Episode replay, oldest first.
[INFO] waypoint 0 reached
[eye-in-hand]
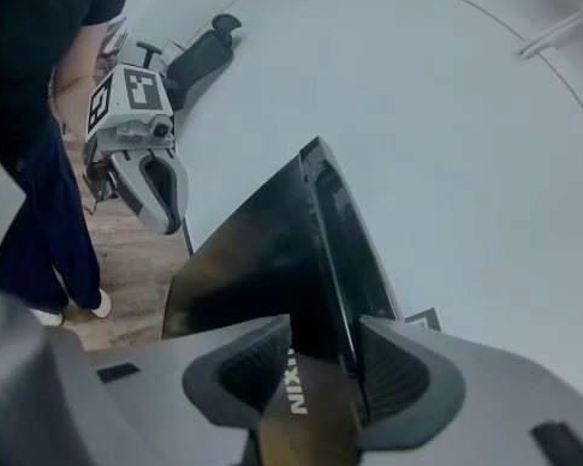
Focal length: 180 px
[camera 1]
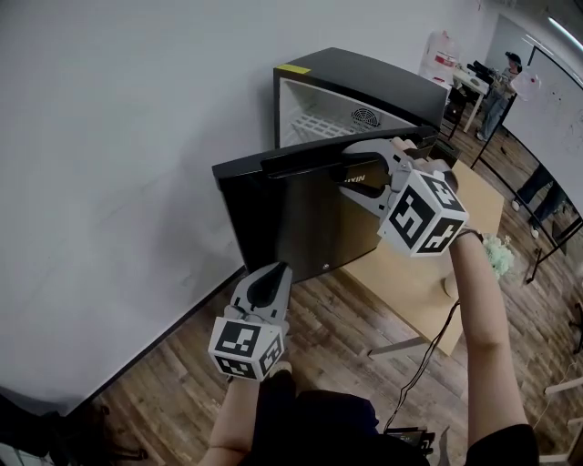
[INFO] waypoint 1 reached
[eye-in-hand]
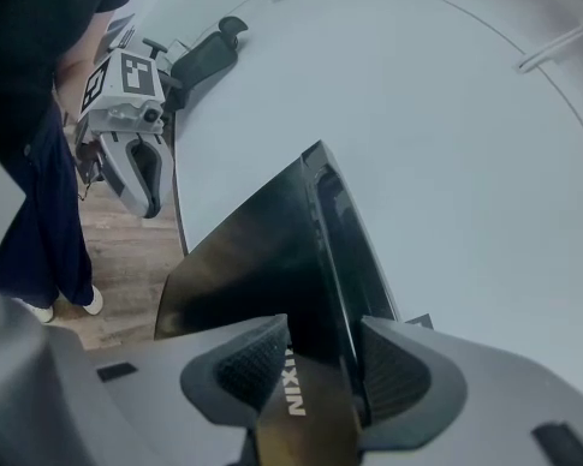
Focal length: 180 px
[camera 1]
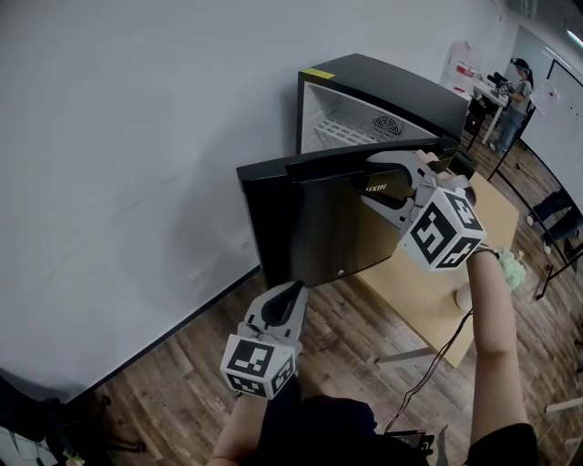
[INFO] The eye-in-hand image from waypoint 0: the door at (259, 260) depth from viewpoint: 5.6 in
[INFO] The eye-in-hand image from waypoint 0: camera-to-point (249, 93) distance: 34.9 in
